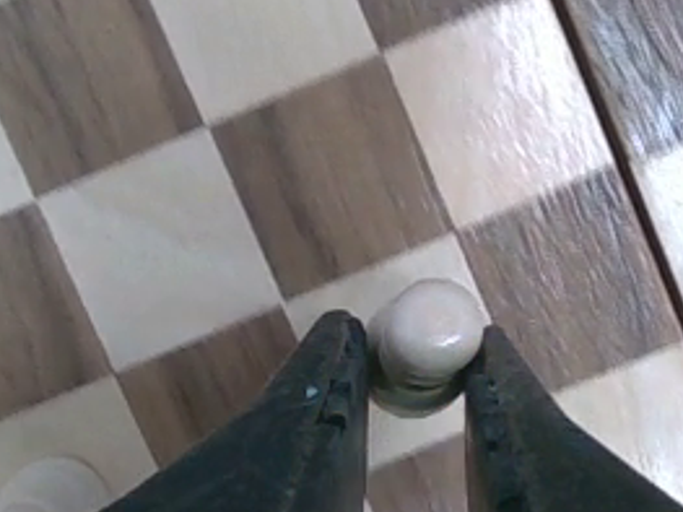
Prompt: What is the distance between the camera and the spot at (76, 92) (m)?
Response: The spot at (76, 92) sits about 0.180 m away.

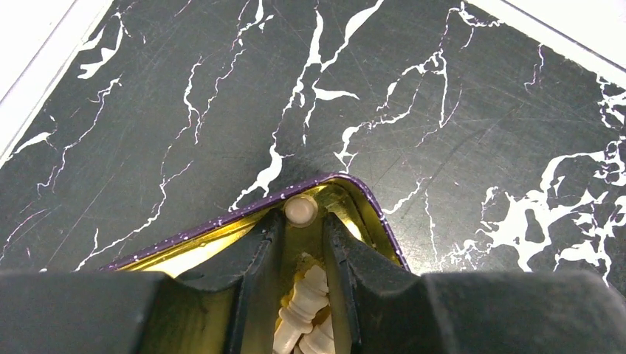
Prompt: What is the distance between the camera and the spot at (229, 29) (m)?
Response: The spot at (229, 29) sits about 0.166 m away.

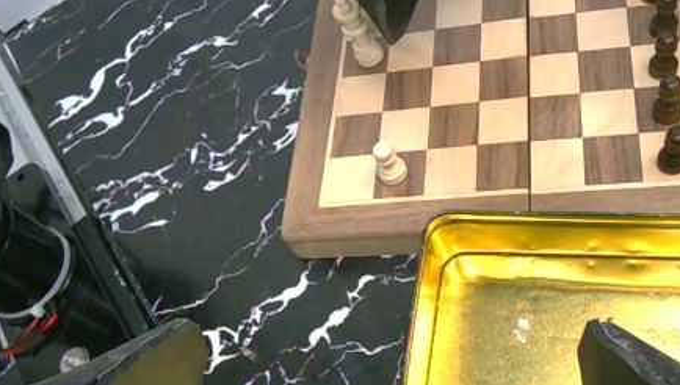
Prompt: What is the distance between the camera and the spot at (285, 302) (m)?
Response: The spot at (285, 302) sits about 0.404 m away.

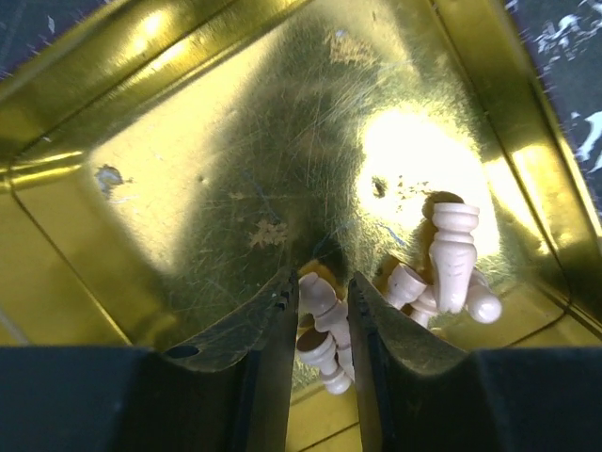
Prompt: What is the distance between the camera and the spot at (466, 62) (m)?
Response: The spot at (466, 62) sits about 0.137 m away.

